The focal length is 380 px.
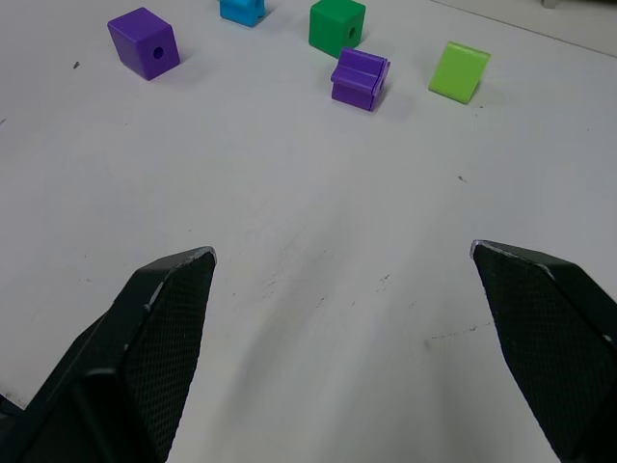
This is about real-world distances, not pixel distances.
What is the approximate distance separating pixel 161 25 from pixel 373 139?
151 mm

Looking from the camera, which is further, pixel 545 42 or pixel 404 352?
pixel 545 42

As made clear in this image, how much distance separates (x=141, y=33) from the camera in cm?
23.1

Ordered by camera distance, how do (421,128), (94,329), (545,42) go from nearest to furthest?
(94,329) → (421,128) → (545,42)

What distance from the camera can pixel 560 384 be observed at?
69mm

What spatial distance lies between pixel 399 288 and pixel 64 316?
149 mm

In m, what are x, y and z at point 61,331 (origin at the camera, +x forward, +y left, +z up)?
(0.160, 0.105, -0.044)

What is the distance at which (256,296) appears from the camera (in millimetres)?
172

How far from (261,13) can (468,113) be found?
0.178m

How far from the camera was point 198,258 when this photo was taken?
92mm

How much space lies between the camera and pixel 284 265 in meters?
0.181

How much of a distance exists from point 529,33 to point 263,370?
1.120ft

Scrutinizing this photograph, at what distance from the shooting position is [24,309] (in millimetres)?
164

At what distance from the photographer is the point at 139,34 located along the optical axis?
230mm

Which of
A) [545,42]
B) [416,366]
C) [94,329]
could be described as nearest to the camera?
[94,329]

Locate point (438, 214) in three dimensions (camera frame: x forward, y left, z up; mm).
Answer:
(202, -69, 7)

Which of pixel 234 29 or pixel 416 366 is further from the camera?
pixel 234 29

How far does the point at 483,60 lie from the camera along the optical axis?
23.3 centimetres

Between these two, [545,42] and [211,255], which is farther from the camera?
[545,42]

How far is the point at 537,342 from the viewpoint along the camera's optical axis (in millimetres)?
76

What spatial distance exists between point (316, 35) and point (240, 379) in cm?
23.9

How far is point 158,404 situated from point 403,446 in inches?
4.23

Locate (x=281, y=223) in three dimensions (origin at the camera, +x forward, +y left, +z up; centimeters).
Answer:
(19.4, 1.4, 0.3)
